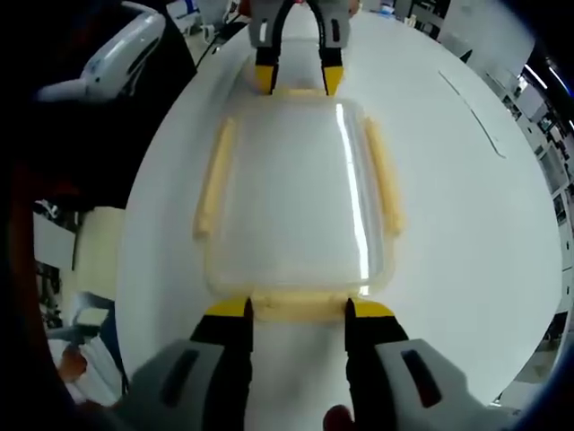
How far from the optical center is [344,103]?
18.7 cm

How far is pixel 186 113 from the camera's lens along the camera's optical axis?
19.2 centimetres

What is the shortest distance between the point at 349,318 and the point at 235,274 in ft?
0.272

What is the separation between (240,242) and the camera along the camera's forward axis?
0.441 ft

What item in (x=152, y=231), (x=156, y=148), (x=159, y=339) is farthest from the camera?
(x=156, y=148)

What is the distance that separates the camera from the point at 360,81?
21.1cm

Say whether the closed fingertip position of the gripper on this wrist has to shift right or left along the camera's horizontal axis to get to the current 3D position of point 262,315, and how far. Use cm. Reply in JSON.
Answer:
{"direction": "left", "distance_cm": 3.4}

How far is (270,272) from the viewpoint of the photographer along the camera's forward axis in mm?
127

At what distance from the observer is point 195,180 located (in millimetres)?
154

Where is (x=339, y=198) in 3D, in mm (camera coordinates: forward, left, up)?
(145, -33, 16)

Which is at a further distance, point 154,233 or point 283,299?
point 154,233

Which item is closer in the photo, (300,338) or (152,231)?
(300,338)

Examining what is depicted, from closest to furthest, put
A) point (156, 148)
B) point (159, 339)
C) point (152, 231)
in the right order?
point (159, 339) < point (152, 231) < point (156, 148)

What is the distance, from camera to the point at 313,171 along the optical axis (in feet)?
0.504

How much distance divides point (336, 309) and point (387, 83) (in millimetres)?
309

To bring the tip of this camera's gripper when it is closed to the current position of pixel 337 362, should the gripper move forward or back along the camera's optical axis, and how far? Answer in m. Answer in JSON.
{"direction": "back", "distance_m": 0.023}

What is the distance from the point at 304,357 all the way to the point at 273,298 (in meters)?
0.052

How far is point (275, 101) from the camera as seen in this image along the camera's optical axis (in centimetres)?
18.8

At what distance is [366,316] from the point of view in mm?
82

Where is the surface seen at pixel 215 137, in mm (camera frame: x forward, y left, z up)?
(172, 85, 84)

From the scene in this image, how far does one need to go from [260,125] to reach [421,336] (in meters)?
0.245

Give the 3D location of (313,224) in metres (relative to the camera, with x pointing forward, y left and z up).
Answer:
(0.139, -0.012, -0.004)

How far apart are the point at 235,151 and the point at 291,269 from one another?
0.386 feet

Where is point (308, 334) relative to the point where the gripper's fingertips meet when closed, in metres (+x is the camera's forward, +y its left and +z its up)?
(-0.015, 0.004, -0.024)

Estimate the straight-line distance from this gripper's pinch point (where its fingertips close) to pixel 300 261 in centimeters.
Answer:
2.7

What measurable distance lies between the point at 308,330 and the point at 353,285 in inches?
1.79

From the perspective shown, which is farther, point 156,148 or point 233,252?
point 156,148
